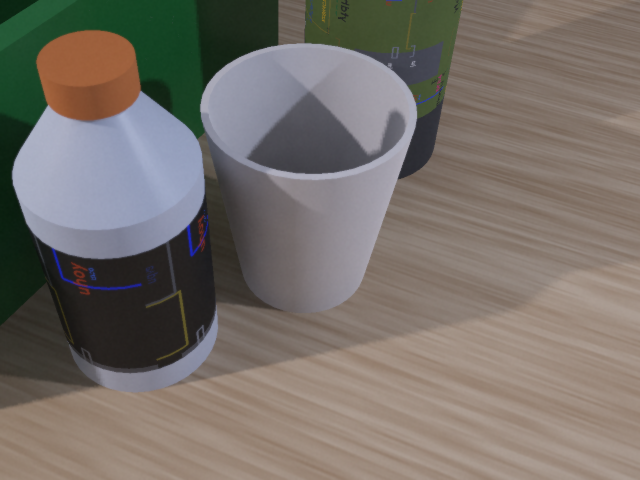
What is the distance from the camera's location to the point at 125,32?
345mm

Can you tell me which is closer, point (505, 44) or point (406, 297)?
point (406, 297)

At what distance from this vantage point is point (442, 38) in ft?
1.20

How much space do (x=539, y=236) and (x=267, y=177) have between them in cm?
17.6

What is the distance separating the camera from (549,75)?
0.49 metres

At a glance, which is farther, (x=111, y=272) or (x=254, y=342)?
(x=254, y=342)

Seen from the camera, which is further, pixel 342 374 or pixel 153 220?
pixel 342 374

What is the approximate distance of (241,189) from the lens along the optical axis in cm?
29.9

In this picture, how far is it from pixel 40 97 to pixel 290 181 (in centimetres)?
11.3

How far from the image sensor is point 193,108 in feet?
1.39

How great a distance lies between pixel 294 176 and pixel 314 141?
88mm

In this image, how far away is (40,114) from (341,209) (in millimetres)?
130

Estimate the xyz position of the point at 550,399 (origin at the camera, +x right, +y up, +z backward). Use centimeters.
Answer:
(9.9, -6.8, -33.5)

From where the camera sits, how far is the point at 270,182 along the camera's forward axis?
0.937 feet

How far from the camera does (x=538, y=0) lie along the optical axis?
55.4 centimetres

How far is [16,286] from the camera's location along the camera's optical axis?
1.142 feet

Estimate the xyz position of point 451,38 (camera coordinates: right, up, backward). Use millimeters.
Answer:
(63, 97, -376)
